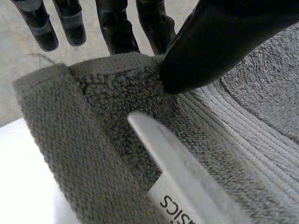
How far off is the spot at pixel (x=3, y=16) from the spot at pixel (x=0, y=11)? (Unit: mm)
11
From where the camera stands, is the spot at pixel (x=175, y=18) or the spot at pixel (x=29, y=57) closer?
spot at pixel (x=29, y=57)
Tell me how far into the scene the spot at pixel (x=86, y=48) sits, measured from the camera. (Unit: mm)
557
